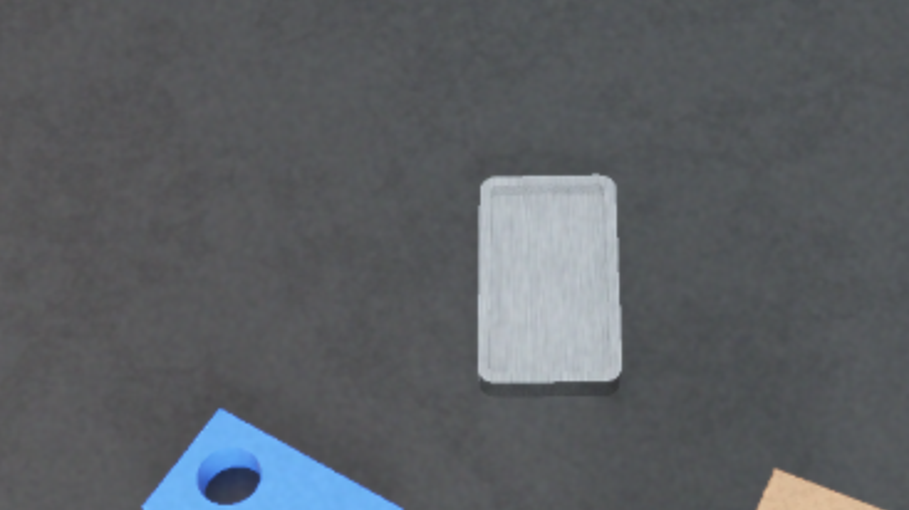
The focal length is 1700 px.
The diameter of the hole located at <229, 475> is 2.9 cm.
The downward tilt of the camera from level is 55°.
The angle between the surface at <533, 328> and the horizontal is 0°.
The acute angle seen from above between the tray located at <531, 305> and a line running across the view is 89°.
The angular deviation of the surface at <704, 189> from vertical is 90°.
